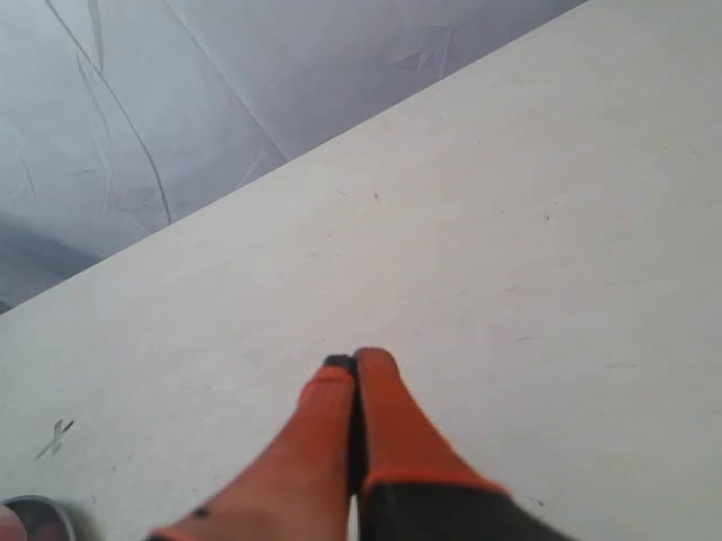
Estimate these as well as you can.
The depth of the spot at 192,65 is 0.768 meters.
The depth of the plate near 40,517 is 0.425 meters.
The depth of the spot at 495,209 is 0.430 meters.
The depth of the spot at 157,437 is 0.440 meters.
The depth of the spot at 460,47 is 0.762 meters.
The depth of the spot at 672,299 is 0.298 meters.
